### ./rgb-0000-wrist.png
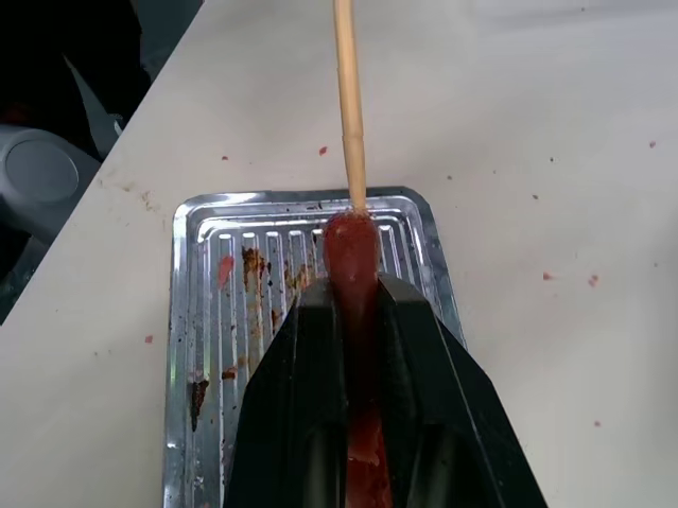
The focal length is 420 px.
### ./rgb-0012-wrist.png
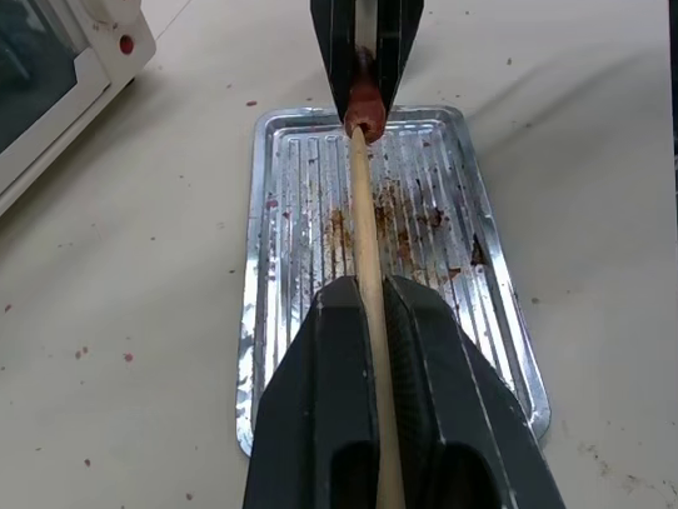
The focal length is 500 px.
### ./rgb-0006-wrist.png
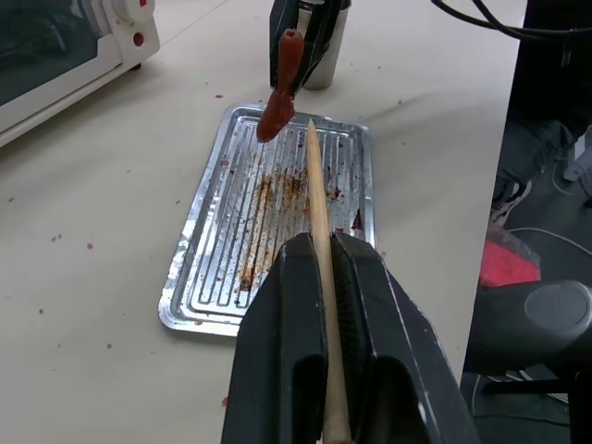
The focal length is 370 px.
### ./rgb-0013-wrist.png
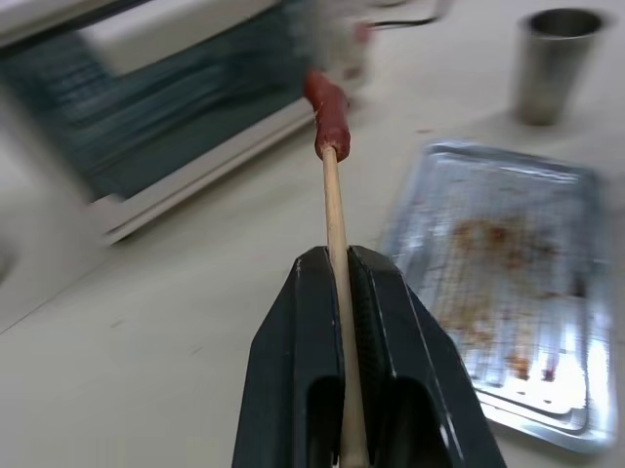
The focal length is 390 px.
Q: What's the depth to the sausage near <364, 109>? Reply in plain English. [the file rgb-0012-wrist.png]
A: From where the picture was taken, the sausage near <364, 109> is about 15.1 cm away.
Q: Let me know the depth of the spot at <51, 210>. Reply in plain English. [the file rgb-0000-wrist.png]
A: Seen from the camera, the spot at <51, 210> lies at a depth of 33.8 cm.
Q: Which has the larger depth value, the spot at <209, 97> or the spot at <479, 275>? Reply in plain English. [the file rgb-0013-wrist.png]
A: Looking at the spot at <209, 97> and the spot at <479, 275>, the one further back is the spot at <209, 97>.
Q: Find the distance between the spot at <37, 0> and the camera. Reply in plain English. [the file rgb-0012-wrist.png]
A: In camera coordinates, the spot at <37, 0> has a depth of 29.0 cm.
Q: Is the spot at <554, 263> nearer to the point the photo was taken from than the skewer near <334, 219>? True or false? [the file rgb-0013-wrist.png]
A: false
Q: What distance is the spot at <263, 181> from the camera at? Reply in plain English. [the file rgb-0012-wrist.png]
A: Seen from the camera, the spot at <263, 181> lies at a depth of 31.7 cm.
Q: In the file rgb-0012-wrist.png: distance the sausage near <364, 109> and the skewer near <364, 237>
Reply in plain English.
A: The 3D distance between the sausage near <364, 109> and the skewer near <364, 237> comes to 5.7 cm.
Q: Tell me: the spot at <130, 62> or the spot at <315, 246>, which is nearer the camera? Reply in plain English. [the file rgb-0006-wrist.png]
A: Of the spot at <130, 62> and the spot at <315, 246>, the camera is closer to the spot at <315, 246>.
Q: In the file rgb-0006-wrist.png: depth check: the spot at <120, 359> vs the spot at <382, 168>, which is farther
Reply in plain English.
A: Between the spot at <120, 359> and the spot at <382, 168>, the one lying at greater depth is the spot at <382, 168>.
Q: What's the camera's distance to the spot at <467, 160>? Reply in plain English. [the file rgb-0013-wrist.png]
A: The spot at <467, 160> is at a depth of 34.8 cm.
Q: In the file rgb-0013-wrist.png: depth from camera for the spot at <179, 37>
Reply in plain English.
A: Measured from the camera, the spot at <179, 37> is 25.6 cm away.
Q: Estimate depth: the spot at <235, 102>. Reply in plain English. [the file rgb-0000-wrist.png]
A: Seen from the camera, the spot at <235, 102> lies at a depth of 24.9 cm.
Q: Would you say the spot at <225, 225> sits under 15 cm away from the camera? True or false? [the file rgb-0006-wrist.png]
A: false
